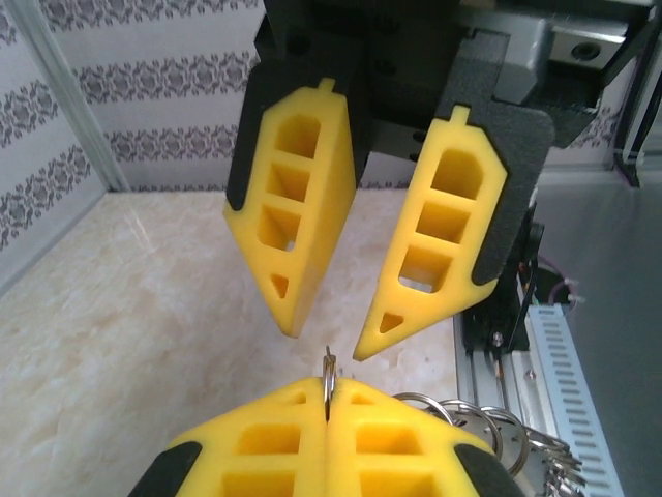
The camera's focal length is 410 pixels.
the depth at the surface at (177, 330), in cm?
Roughly 55.2 cm from the viewpoint.

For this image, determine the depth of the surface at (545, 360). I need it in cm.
Depth: 44.5 cm.

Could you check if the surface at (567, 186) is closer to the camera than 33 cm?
nope

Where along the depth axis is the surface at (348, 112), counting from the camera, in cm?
Maybe 10.4 cm.

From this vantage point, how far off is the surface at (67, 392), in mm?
It's about 496 mm away.

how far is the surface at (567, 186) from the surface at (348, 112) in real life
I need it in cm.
The distance is about 70.8 cm.

